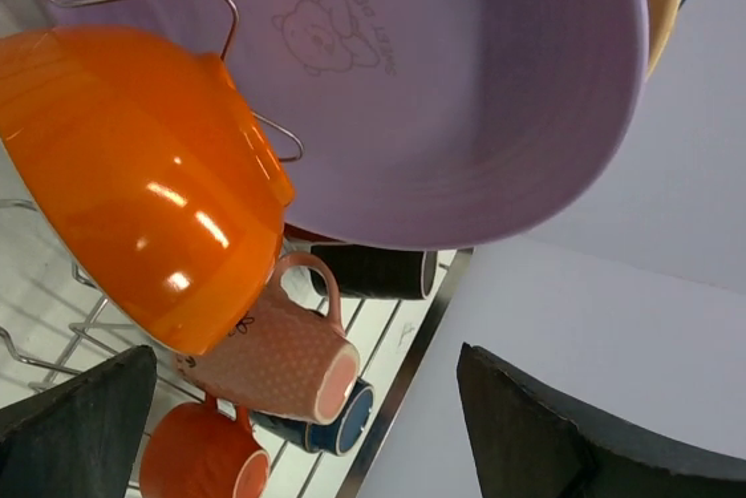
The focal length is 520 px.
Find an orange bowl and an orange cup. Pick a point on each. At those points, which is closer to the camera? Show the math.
Orange bowl: pixel (130, 137), depth ≈ 13.1 cm
Orange cup: pixel (205, 464), depth ≈ 28.1 cm
Comparison: 13.1 < 28.1
Closer: orange bowl
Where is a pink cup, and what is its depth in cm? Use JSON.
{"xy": [287, 363], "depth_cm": 25.4}
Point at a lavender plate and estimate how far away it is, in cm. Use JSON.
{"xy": [458, 108], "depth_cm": 18.5}
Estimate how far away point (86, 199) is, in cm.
12.5
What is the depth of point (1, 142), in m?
0.12
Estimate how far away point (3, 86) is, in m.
0.12
